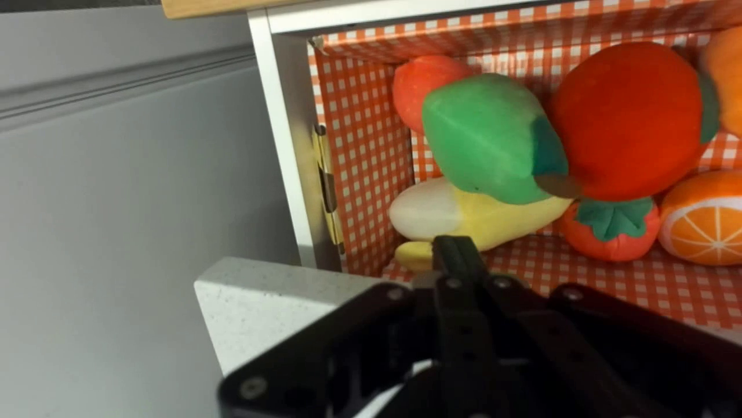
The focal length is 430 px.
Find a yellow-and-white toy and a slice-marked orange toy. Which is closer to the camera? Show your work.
Yellow-and-white toy: at (505, 220), depth ≈ 26.6 cm
Slice-marked orange toy: at (710, 223), depth ≈ 23.5 cm
Comparison: 23.5 < 26.6
Closer to the camera: slice-marked orange toy
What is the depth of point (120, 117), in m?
0.29
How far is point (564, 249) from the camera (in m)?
0.30
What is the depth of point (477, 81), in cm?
21.8
